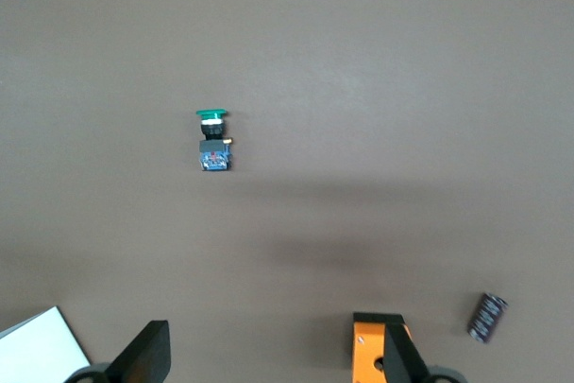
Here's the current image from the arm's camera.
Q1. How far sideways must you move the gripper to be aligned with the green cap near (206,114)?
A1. left 4.3 inches

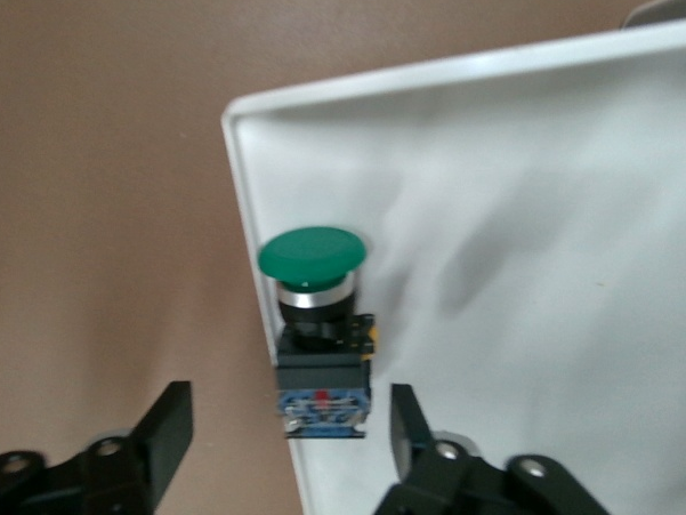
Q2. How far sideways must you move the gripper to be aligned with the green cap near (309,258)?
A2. right 0.2 inches

